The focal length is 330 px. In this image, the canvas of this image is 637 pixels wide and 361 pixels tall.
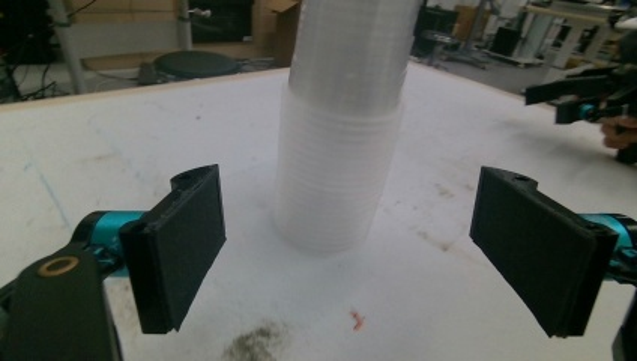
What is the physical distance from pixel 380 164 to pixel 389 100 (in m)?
0.04

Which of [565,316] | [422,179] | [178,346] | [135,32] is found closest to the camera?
[565,316]

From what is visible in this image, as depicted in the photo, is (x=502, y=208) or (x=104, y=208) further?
(x=104, y=208)

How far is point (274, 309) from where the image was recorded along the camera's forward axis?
173mm

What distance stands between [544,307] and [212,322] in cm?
14.2

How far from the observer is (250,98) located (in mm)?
413

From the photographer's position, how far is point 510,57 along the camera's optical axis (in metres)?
4.43

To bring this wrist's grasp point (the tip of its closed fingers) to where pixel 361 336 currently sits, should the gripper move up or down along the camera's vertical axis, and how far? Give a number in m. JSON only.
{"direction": "down", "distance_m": 0.072}

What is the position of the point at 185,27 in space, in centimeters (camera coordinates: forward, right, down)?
(175.8, -72.3, -82.7)

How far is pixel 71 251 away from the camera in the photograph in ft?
0.21

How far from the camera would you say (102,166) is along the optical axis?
255mm

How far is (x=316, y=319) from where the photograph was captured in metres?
0.17

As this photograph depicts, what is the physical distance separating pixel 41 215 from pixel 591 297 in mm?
269

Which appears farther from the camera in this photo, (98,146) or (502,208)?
(98,146)

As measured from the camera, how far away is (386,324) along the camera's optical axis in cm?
17.4

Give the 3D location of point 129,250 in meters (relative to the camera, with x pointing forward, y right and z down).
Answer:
(0.066, -0.039, 0.014)

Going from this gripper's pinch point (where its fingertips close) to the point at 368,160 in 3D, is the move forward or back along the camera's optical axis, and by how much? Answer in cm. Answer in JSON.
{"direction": "forward", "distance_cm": 6.7}

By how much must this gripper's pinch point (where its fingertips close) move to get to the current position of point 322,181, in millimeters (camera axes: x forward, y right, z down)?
(70, -8, -7)

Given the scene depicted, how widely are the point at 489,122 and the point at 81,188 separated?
48.0cm

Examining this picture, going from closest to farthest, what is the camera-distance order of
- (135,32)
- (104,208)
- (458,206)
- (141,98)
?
(104,208) < (458,206) < (141,98) < (135,32)

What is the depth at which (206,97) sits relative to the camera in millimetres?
400

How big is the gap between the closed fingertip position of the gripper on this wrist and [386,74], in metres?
0.08

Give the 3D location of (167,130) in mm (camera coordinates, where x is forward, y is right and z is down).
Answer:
(318, -148, -49)

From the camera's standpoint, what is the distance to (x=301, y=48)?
160 mm

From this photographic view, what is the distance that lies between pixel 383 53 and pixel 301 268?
12.8 cm

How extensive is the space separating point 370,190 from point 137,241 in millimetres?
146

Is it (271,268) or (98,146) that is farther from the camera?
(98,146)
